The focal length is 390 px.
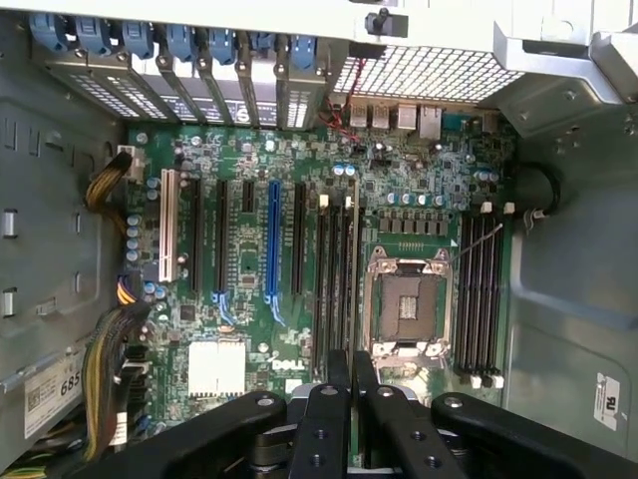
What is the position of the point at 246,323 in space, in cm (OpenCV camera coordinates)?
(-5.9, 6.5, 32.2)

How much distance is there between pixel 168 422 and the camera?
12.57 inches

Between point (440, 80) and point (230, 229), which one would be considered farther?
point (230, 229)

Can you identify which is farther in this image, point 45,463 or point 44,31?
point 45,463

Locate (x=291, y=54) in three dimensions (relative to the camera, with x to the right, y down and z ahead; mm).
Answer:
(-14, -97, 200)

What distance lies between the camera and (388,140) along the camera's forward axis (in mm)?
327

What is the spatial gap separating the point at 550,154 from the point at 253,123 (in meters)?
0.228

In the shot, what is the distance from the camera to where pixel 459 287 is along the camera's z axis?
0.337m

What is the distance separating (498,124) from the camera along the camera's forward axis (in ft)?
1.054

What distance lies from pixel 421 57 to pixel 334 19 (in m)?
0.071

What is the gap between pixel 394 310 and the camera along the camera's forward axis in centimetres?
33.2

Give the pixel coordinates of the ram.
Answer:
(354, 269)

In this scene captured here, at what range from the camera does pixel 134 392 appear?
0.998ft

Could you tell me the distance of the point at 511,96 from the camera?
0.261 m

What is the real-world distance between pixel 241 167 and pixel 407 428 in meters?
0.265

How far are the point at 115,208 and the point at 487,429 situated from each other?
29.0 centimetres

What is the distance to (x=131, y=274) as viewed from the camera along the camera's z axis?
30.8 cm

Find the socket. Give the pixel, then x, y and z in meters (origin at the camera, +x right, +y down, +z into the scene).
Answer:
[407,304], at (0.076, 0.052, 0.333)

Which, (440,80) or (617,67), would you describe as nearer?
(617,67)
